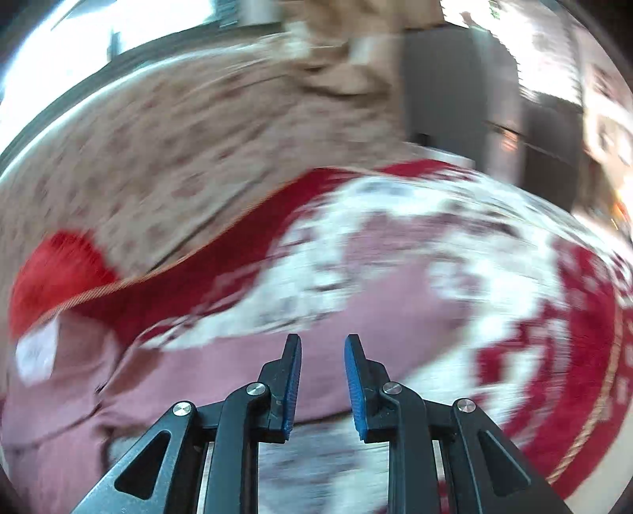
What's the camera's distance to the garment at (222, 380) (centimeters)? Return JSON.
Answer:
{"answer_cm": 20.7}
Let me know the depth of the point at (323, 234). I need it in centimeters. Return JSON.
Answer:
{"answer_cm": 30.9}
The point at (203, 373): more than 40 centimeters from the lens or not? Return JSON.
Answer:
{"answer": false}
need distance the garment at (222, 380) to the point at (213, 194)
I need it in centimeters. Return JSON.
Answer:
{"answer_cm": 33.5}
